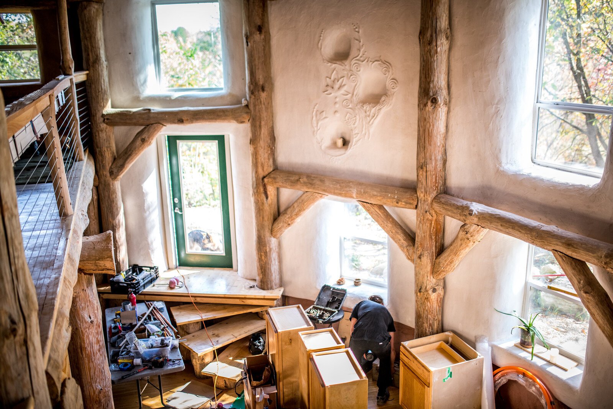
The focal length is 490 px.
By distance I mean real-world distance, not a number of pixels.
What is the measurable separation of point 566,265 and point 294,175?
330 cm

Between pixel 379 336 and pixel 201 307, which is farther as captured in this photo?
pixel 201 307

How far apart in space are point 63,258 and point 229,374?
3.55 m

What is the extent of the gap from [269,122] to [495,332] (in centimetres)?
359

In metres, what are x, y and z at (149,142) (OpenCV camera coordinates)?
(-2.13, -0.84, 6.61)

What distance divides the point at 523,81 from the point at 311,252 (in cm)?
338

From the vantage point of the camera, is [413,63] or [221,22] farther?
[221,22]

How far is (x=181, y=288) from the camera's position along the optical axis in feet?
22.2

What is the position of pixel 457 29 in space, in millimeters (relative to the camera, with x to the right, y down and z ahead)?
(1437, -1661, 4629)

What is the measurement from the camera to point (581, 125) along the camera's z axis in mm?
4070

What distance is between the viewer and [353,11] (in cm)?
539

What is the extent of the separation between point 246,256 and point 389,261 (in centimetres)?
213

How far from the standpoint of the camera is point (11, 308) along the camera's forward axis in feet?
5.90

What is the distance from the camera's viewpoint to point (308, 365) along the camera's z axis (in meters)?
4.38

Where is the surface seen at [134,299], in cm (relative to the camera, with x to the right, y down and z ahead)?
(-220, 122, 623)

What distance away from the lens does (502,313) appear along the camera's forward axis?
4.93m

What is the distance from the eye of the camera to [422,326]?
5414 millimetres

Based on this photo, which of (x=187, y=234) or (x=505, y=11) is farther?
(x=187, y=234)

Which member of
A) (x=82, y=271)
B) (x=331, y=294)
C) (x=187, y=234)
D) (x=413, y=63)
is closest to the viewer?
(x=82, y=271)

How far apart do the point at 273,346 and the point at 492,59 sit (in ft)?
11.4

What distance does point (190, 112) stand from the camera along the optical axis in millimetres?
6402

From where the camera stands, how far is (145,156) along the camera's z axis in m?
6.92

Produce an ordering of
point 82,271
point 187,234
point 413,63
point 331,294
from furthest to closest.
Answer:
1. point 187,234
2. point 331,294
3. point 413,63
4. point 82,271
